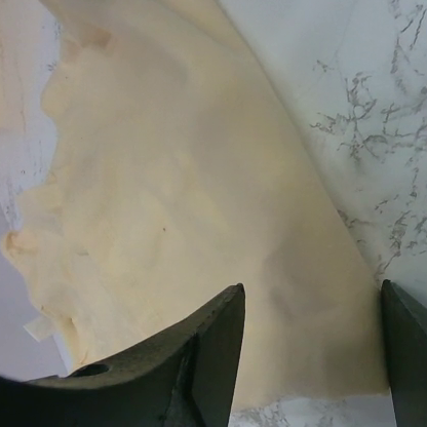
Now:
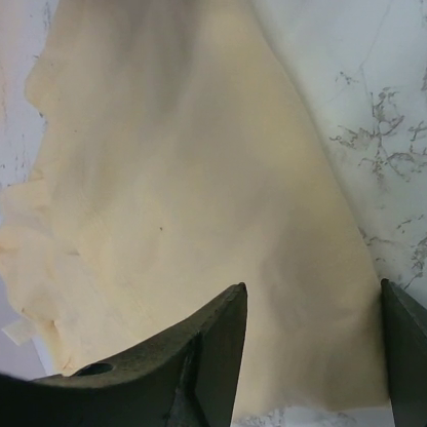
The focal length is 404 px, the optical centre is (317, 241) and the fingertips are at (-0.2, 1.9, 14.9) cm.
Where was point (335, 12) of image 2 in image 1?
[309, 4]
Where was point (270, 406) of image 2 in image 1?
[270, 398]
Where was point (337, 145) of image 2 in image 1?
[317, 131]
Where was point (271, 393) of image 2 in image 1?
[271, 385]
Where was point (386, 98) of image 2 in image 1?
[359, 82]
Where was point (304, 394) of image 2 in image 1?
[304, 386]
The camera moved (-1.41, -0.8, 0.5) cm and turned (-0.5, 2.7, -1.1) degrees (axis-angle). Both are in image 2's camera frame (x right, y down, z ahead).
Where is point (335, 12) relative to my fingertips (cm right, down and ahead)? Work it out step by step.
In image 1: (309, 4)
Lens distortion: small
With the camera's turn undone = (309, 4) rotated by (0.5, -2.7, 1.1) degrees = (294, -1)
Parallax in x = 294 − 335 = -41 px
Pixels from centre = 294 − 317 = -23 px
Depth = (focal length × move right − pixels from centre × move ahead) ÷ parallax = (404 × (-1.41) − (-23) × 0.5) ÷ (-41) = (-569.64 − (-11.5)) ÷ (-41) = -558.14 ÷ (-41) = 13.6 cm
Right of the camera = (x − centre x) × depth ÷ focal length = (335 − 317) × 13.6 ÷ 404 = 0.6 cm
Down from the camera = (y − centre y) × depth ÷ focal length = (12 − 241) × 13.6 ÷ 404 = -7.7 cm
From the fingertips = (right, down, depth) − fingertips = (0.6, -7.7, 13.6) − (-0.2, 1.9, 14.9) = (0.8, -9.6, -1.3) cm
Between the fingers? no
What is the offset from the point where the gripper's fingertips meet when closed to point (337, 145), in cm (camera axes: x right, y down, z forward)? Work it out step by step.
In image 1: (317, 131)
Lens distortion: small
With the camera's turn undone = (317, 131) rotated by (0.5, -2.7, 1.1) degrees = (300, 127)
Parallax in x = 300 − 337 = -37 px
Pixels from centre = 300 − 317 = -17 px
Depth = (focal length × move right − pixels from centre × move ahead) ÷ parallax = (404 × (-1.41) − (-17) × 0.5) ÷ (-37) = (-569.64 − (-8.5)) ÷ (-37) = -561.14 ÷ (-37) = 15.2 cm
Right of the camera = (x − centre x) × depth ÷ focal length = (337 − 317) × 15.2 ÷ 404 = 0.8 cm
Down from the camera = (y − centre y) × depth ÷ focal length = (145 − 241) × 15.2 ÷ 404 = -3.6 cm
From the fingertips = (right, down, depth) − fingertips = (0.8, -3.6, 15.2) − (-0.2, 1.9, 14.9) = (1.0, -5.5, 0.3) cm
Between the fingers? no
